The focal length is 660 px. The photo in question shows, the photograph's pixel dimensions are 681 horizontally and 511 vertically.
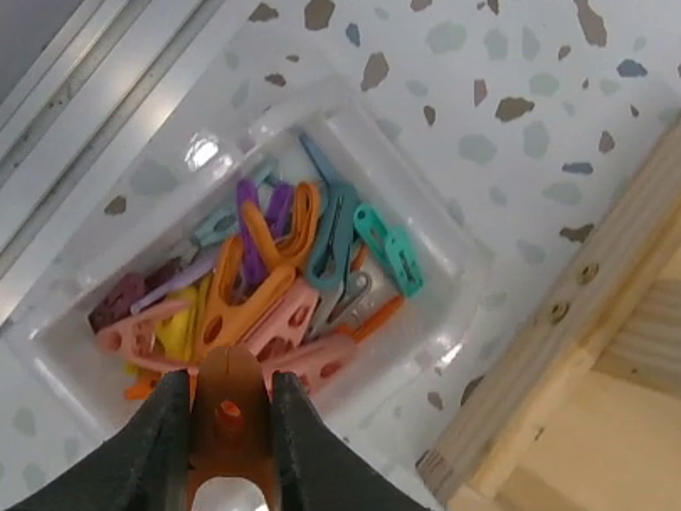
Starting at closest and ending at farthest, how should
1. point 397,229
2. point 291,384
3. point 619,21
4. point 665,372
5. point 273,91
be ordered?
1. point 291,384
2. point 665,372
3. point 397,229
4. point 273,91
5. point 619,21

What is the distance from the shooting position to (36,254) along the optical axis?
0.33 metres

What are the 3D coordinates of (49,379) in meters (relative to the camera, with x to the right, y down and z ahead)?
(-0.115, 0.049, 0.247)

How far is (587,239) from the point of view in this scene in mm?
353

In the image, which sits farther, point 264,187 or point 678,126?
point 678,126

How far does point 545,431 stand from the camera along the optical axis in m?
0.35

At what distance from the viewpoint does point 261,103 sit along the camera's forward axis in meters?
0.33

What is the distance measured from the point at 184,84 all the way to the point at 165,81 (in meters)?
0.01

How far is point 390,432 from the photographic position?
0.35m

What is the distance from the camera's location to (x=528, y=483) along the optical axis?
35.2 cm

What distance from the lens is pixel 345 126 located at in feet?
0.97

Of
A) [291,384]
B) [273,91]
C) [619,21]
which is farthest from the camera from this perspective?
[619,21]

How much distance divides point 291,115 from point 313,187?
41 millimetres

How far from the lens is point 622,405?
357 millimetres

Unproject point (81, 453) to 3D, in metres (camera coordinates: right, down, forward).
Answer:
(-0.134, 0.103, 0.325)

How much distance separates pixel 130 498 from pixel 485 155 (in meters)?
0.30

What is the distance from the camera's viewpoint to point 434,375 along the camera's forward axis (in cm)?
34.8

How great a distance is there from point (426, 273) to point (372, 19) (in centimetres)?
13.3

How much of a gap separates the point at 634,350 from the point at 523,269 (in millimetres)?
79

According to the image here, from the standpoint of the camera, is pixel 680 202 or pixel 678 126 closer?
pixel 680 202

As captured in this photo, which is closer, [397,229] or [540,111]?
[397,229]

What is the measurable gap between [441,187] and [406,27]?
0.271ft

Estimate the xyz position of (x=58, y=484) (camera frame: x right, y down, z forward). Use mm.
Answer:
(-37, 30, 81)
